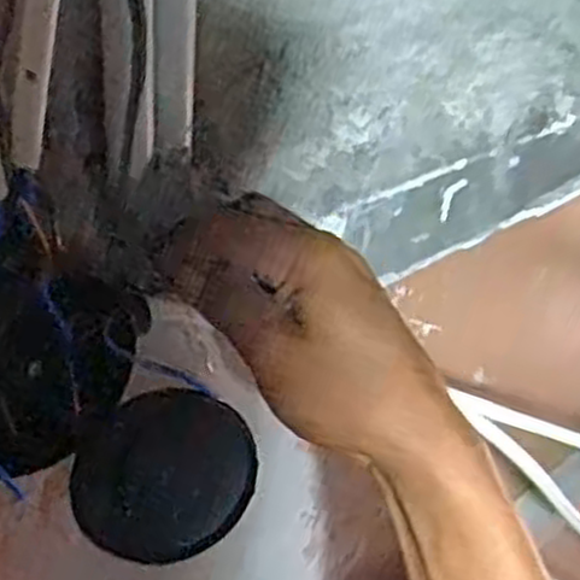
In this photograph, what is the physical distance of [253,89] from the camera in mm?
417

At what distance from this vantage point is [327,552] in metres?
0.619

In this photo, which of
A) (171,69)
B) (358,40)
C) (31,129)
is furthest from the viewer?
(358,40)

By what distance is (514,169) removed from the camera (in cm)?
57.2

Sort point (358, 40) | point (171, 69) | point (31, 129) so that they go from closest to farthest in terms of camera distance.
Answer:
point (31, 129) → point (171, 69) → point (358, 40)

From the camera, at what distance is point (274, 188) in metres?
0.428

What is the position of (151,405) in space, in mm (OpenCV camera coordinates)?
(-60, 50, 388)

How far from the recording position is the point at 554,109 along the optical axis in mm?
575

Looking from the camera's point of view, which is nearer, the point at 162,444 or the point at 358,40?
the point at 162,444

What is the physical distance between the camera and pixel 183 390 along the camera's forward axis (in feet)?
1.291

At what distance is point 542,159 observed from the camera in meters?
0.588

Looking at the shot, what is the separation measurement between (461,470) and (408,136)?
0.217 m

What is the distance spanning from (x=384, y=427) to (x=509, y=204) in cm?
29.3

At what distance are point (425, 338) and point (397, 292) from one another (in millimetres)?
63

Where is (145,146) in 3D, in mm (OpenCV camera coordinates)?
(-60, -59, 379)

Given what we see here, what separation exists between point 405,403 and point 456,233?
24.0cm

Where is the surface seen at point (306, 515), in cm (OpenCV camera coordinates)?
(1.1, 14.6, 57.7)

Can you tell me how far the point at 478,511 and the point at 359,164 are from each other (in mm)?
205

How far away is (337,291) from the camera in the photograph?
341 mm

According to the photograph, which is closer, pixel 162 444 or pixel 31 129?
pixel 31 129

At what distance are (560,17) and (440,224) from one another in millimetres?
151

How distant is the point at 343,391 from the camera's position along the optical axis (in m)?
0.335
